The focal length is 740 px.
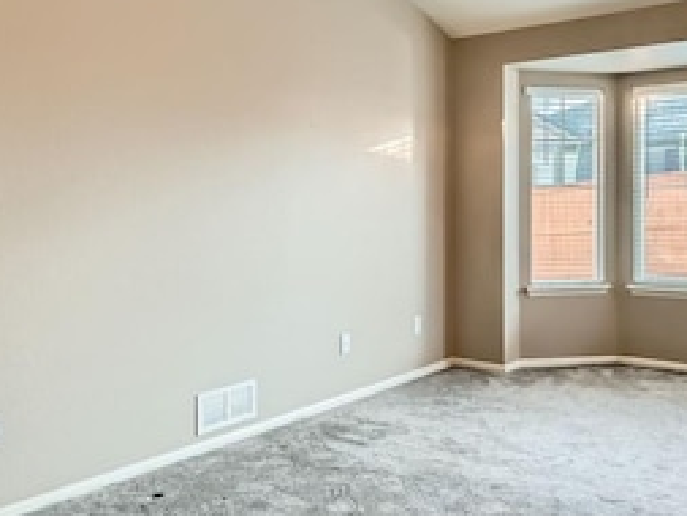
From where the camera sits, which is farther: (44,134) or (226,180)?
(226,180)

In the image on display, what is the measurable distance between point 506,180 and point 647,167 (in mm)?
1156

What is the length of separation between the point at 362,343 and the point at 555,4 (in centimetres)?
266

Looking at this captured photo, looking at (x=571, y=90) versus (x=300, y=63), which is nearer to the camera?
(x=300, y=63)

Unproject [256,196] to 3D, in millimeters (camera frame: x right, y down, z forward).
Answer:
(-448, -355, 4250)

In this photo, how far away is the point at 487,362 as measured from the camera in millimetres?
5557

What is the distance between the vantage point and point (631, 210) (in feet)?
18.2

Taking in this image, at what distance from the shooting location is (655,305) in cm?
544

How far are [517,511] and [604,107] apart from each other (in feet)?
11.8

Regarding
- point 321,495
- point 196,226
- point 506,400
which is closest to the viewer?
point 321,495

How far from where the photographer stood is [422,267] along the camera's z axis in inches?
215

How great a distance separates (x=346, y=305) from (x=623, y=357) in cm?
236

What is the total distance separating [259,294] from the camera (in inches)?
169

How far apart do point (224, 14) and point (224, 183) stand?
90 cm

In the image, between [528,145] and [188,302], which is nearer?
[188,302]

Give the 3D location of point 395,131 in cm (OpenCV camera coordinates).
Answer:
(39, -90, 516)

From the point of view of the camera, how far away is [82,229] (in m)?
3.53

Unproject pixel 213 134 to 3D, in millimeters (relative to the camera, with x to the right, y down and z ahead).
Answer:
(-646, -660, 4005)

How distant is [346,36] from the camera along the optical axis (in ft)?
15.5

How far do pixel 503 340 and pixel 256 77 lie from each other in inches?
104

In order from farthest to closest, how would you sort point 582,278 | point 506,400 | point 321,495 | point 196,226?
point 582,278, point 506,400, point 196,226, point 321,495

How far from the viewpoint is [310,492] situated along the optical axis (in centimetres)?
341

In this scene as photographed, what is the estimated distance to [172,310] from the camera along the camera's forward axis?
3.89 meters
